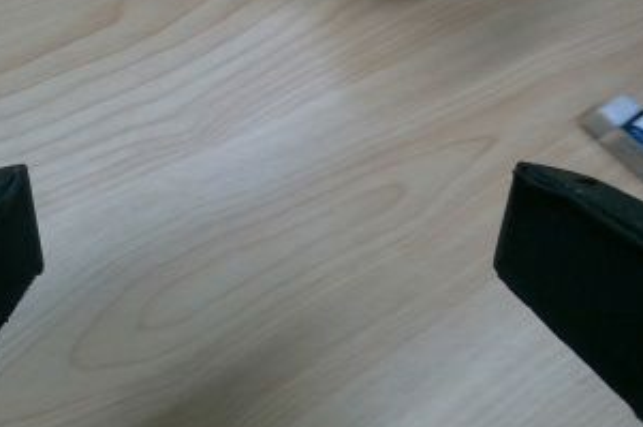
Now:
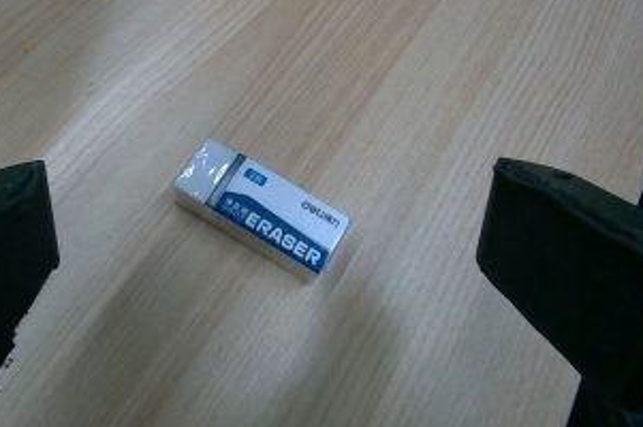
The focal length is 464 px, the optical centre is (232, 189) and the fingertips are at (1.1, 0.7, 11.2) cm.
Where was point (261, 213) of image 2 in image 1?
out of view
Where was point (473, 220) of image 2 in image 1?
out of view
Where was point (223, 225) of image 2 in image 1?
[622, 143]
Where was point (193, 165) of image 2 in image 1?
[611, 104]
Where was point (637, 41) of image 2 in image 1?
out of view
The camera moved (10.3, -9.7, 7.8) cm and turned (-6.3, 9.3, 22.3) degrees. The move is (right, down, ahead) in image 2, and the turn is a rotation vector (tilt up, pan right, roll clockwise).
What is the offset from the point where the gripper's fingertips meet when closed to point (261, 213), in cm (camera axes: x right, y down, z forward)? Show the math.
Same point in image 1: out of view, so can't triangulate
Depth by eye: about 11.4 cm
Right of the camera = (x - centre x) * depth / focal length = (261 - 232) * 11.4 / 464 = 0.7 cm
Down from the camera = (y - centre y) * depth / focal length = (213 - 189) * 11.4 / 464 = 0.6 cm
Offset = (right, down, depth) - fingertips = (0.7, 0.6, 11.4) - (1.1, 0.7, 11.2) = (-0.4, -0.1, 0.2) cm
Between the fingers? yes
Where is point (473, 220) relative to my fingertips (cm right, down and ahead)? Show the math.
Same point in image 1: out of view, so can't triangulate
Depth by eye: about 13.0 cm
Right of the camera = (x - centre x) * depth / focal length = (473 - 232) * 13.0 / 464 = 6.8 cm
Down from the camera = (y - centre y) * depth / focal length = (220 - 189) * 13.0 / 464 = 0.9 cm
Offset = (right, down, depth) - fingertips = (6.8, 0.9, 13.0) - (1.1, 0.7, 11.2) = (5.7, 0.2, 1.8) cm
Between the fingers? no
